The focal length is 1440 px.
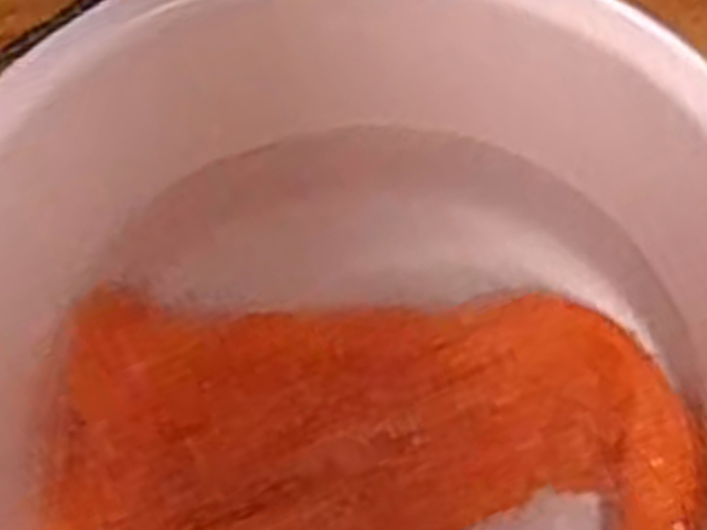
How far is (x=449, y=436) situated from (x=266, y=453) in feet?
0.25

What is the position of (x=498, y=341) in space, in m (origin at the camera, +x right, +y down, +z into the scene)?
(0.059, 0.031, 0.584)

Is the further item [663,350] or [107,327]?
[663,350]

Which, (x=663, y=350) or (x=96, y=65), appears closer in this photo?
(x=96, y=65)

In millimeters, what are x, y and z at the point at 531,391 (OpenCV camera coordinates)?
(73, 52, 583)

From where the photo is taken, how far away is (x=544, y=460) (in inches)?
22.96

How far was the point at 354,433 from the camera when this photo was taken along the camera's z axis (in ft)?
1.90

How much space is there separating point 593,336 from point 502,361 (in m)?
0.04

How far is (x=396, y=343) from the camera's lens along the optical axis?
582 millimetres

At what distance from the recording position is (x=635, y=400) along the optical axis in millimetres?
582

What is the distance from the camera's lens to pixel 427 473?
583 millimetres

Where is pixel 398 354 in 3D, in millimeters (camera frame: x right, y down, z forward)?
(18, 36, 582)

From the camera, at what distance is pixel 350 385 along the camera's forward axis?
1.898ft

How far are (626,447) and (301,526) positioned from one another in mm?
136

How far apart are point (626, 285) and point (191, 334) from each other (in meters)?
0.19

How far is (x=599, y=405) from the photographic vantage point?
1.906ft

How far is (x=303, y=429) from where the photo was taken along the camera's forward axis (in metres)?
0.57

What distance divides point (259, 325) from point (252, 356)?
13 millimetres

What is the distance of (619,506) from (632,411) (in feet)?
0.13

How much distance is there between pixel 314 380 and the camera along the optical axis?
576 mm
